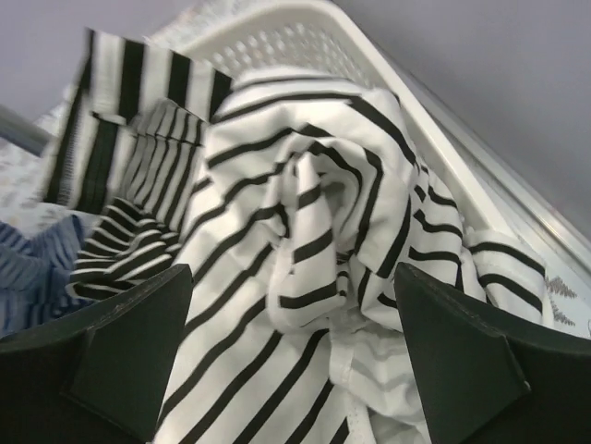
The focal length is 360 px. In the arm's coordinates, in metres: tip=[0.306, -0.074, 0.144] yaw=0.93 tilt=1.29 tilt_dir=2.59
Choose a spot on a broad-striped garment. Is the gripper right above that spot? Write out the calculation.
Broad-striped garment: at (315, 191)
Going straight down, the gripper lands at: (292, 272)
Gap right in the picture ~ 0.015 m
Gap up in the picture ~ 0.025 m
Picture right, in the arm's axes = (cos(yaw), sin(yaw)) = (cos(0.93), sin(0.93)) = (0.598, 0.802)
Picture up, in the arm's axes = (-sin(yaw), cos(yaw)) = (-0.802, 0.598)
Move = gap right * picture right + gap up * picture up = 0.015 * (0.598, 0.802) + 0.025 * (-0.802, 0.598) = (-0.011, 0.027) m
Goal = tip + move = (0.306, -0.074) + (-0.011, 0.027) = (0.295, -0.047) m
Length of the move = sqrt((-0.011)**2 + 0.027**2) = 0.029 m
Lined up (within 0.02 m)? 0.029 >= 0.02, so no
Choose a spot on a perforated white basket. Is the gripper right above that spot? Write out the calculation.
Perforated white basket: at (305, 32)
Going straight down, the gripper lands at: (292, 272)
Gap right in the picture ~ -0.015 m (measured parallel to the ground, though from here the point appears right of the landing spot)
Gap up in the picture ~ 0.241 m
Picture right, in the arm's axes = (cos(yaw), sin(yaw)) = (cos(0.93), sin(0.93)) = (0.598, 0.802)
Picture up, in the arm's axes = (-sin(yaw), cos(yaw)) = (-0.802, 0.598)
Move = gap right * picture right + gap up * picture up = -0.015 * (0.598, 0.802) + 0.241 * (-0.802, 0.598) = (-0.202, 0.132) m
Goal = tip + move = (0.306, -0.074) + (-0.202, 0.132) = (0.104, 0.058) m
Length of the move = sqrt((-0.202)**2 + 0.132**2) = 0.241 m
Lined up (within 0.02 m)? 0.241 >= 0.02, so no
